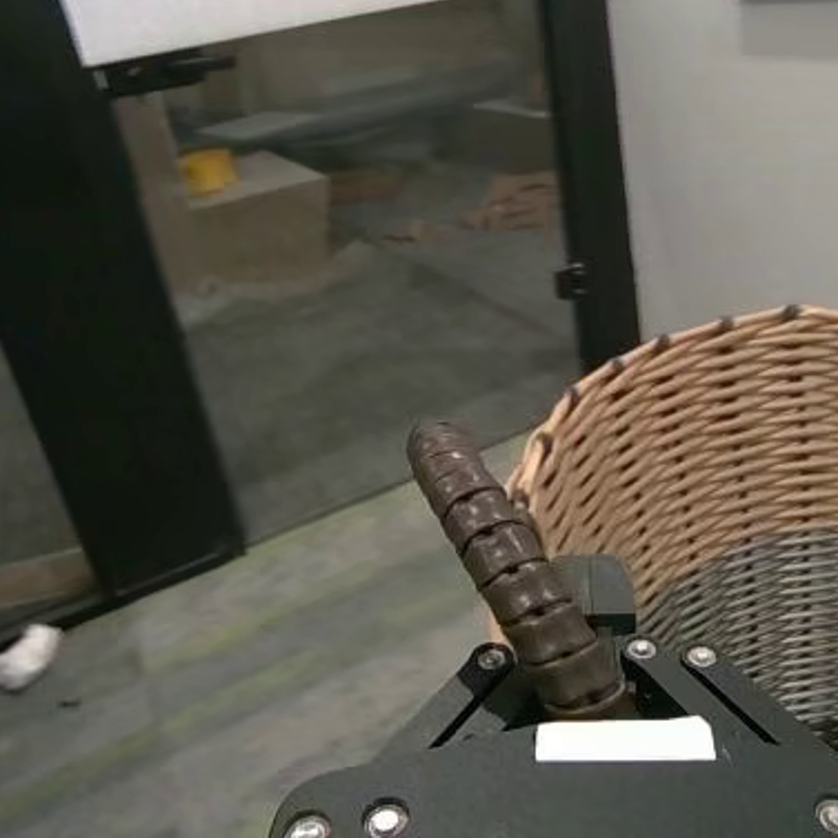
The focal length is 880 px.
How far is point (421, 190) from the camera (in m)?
1.856
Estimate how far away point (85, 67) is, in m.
1.447
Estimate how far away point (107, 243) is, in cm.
153.9
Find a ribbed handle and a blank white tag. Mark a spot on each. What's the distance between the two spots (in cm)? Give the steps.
Ribbed handle: pixel (503, 570), depth: about 12.9 cm
Blank white tag: pixel (623, 743), depth: about 11.0 cm
Difference across the image: about 2.3 cm
Depth difference = 12.9 - 11.0 = 1.9 cm
Straight-line distance = sqrt(difference across the image^2 + depth difference^2) = sqrt(2.3^2 + 1.9^2) = 3.0 cm
